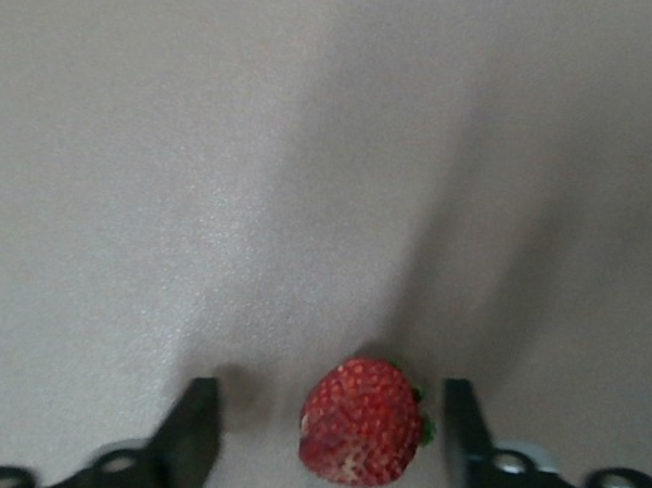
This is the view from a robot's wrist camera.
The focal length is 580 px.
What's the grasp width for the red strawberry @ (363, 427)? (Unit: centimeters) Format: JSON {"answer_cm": 3.2}
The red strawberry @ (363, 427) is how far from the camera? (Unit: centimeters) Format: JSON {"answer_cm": 14.6}
